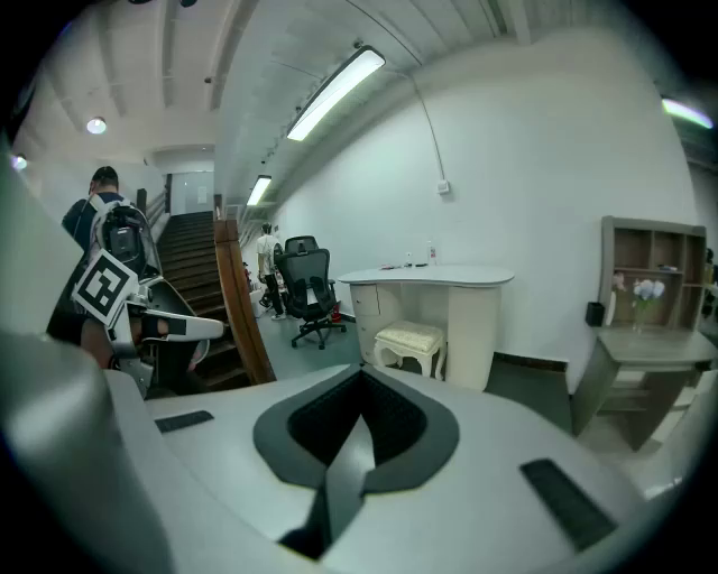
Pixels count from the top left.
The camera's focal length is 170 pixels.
Which has the larger depth value, pixel (352, 187) or pixel (239, 340)?
=> pixel (352, 187)
Pixel (263, 242): how much farther than pixel (313, 159)?
=> 0.40 m
Find the distance between pixel (303, 211) and the camera.
=> 2.47 m
Say the depth of pixel (427, 298).
=> 1.35 m
Under 0.43 m from the camera, pixel (415, 133)? Return a boolean.
=> false
